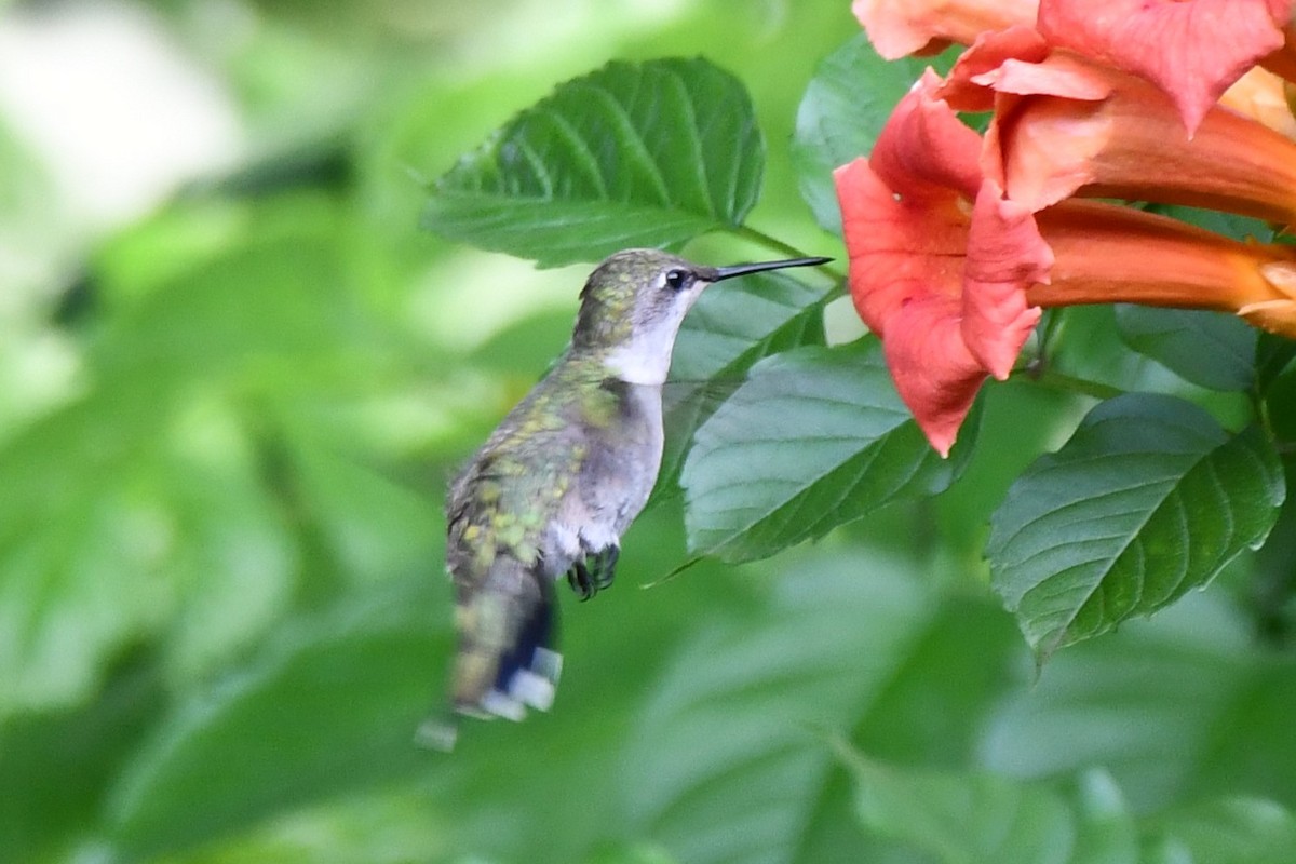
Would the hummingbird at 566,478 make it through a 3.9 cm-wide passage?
Yes
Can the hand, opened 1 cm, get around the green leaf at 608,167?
No
